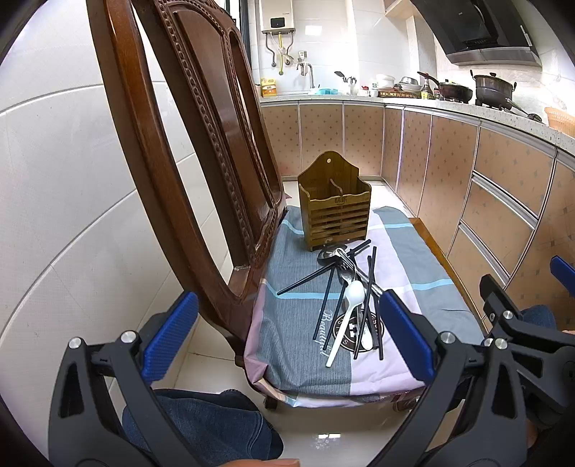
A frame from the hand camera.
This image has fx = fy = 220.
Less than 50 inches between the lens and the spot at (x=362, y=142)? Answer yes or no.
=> no
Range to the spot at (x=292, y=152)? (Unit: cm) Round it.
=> 189 centimetres
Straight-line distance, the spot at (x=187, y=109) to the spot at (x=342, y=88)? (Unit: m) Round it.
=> 2.06 metres
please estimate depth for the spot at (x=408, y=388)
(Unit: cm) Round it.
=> 20 centimetres
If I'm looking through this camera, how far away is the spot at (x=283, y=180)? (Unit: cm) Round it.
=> 204 centimetres
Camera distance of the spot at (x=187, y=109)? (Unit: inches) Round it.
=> 9 inches
